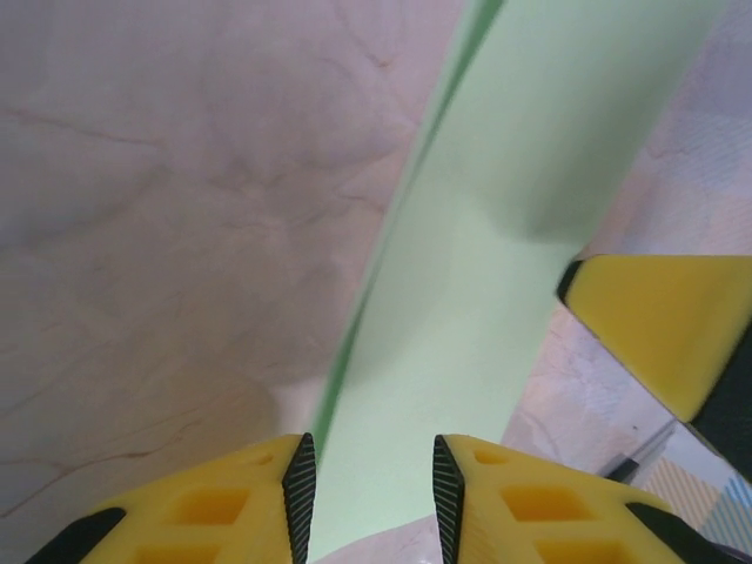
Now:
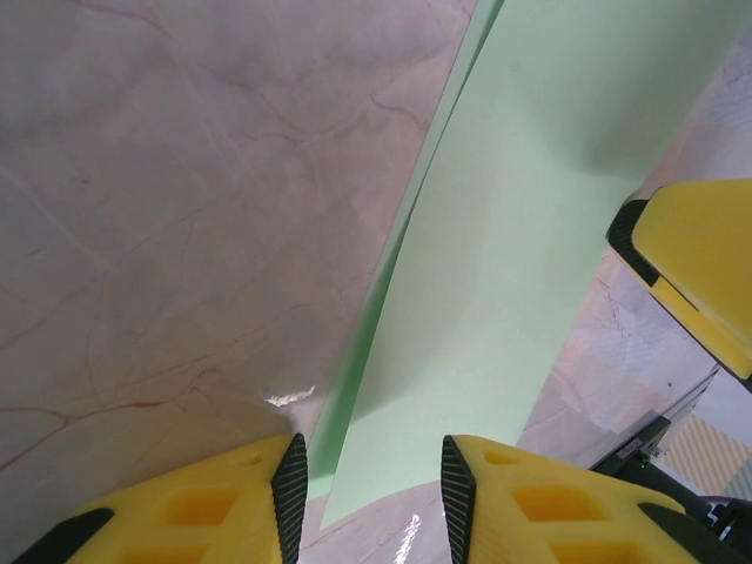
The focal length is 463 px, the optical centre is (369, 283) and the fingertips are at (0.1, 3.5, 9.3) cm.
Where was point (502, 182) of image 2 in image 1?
[455, 250]
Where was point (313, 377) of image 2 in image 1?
[287, 426]
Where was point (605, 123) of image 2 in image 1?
[545, 198]
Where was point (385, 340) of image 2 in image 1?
[354, 388]
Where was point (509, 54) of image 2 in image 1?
[453, 150]
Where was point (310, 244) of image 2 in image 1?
[285, 311]
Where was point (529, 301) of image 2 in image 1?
[487, 352]
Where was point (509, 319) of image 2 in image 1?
[470, 368]
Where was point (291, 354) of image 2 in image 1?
[268, 405]
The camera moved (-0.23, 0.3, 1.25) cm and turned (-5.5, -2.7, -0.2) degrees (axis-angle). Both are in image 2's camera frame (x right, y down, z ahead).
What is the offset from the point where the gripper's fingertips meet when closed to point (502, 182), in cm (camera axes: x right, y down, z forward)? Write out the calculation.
In image 1: (455, 250)
Lens distortion: small
Corrected for the turn = (455, 250) rotated by (5.5, 2.7, 0.2) degrees = (479, 205)
Parallax in x = 479 − 502 = -23 px
Pixels from centre = 479 − 369 = 110 px
Depth = (focal length × move right − pixels from centre × move ahead) ÷ parallax = (463 × (-0.23) − 110 × 1.25) ÷ (-23) = (-106.49 − 137.5) ÷ (-23) = -243.99 ÷ (-23) = 10.6 cm
Right of the camera = (x − centre x) × depth ÷ focal length = (502 − 369) × 10.6 ÷ 463 = 3.0 cm
Down from the camera = (y − centre y) × depth ÷ focal length = (182 − 283) × 10.6 ÷ 463 = -2.3 cm
Offset = (right, down, depth) − fingertips = (3.0, -2.3, 10.6) − (0.1, 3.5, 9.3) = (2.9, -5.8, 1.3) cm
Between the fingers? no
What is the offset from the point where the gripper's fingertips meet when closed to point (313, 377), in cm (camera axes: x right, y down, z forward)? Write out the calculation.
In image 1: (287, 426)
Lens distortion: small
Corrected for the turn = (287, 426) rotated by (5.5, 2.7, 0.2) degrees = (311, 378)
Parallax in x = 311 − 313 = -2 px, too small to triangulate
Depth ≈ 8.8 cm
Right of the camera = (x − centre x) × depth ÷ focal length = (313 − 369) × 8.8 ÷ 463 = -1.1 cm
Down from the camera = (y − centre y) × depth ÷ focal length = (377 − 283) × 8.8 ÷ 463 = 1.8 cm
Offset = (right, down, depth) − fingertips = (-1.1, 1.8, 8.8) − (0.1, 3.5, 9.3) = (-1.2, -1.7, -0.5) cm
Between the fingers? maybe
